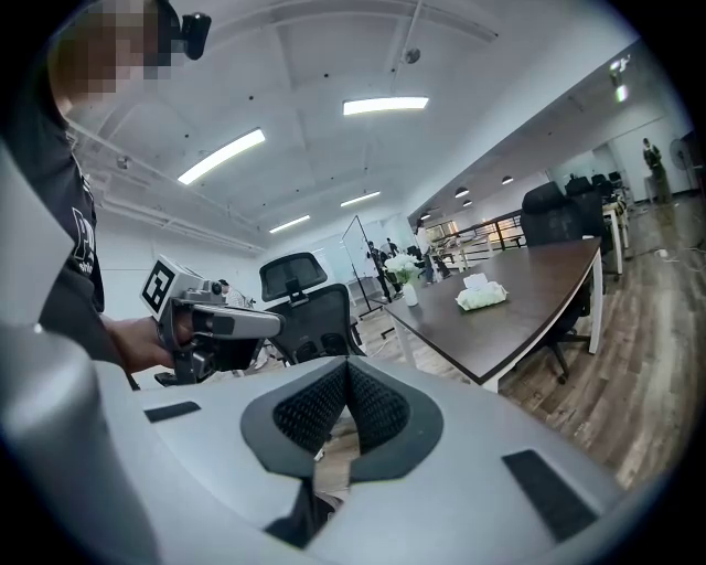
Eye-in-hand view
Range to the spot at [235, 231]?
About 407.3 centimeters from the camera.
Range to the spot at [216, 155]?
About 132.1 centimeters from the camera.
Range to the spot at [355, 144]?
About 329.7 centimeters from the camera.
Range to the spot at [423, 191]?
About 429.9 centimeters from the camera.
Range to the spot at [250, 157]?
About 253.0 centimeters from the camera.
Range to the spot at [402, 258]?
About 81.5 centimeters from the camera.
